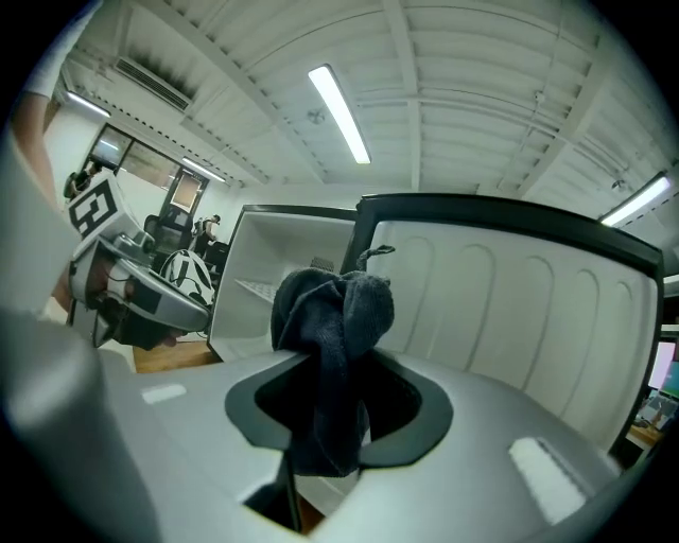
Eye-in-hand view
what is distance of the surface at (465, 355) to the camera Roughly 0.11 m.
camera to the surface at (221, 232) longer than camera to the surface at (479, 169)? Yes.
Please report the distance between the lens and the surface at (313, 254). Roughly 0.54 m.
